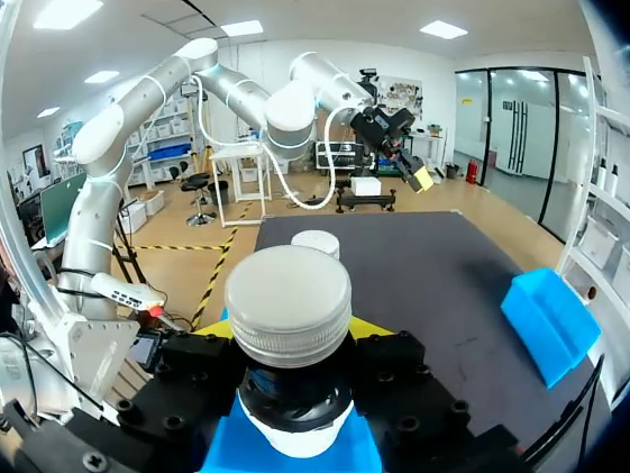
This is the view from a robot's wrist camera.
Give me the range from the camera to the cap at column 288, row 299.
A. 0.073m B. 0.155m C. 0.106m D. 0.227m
A
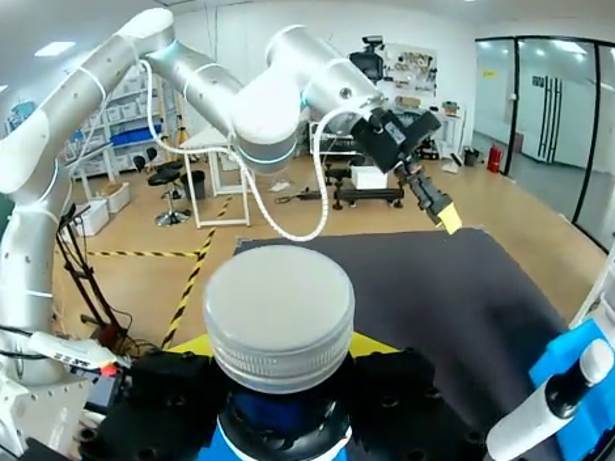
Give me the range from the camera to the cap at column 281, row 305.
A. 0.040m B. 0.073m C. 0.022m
B
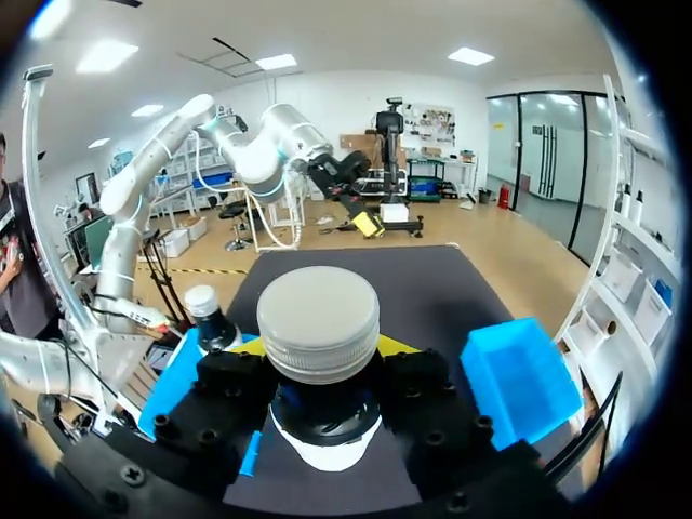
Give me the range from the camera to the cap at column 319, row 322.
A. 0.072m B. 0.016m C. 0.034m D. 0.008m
A
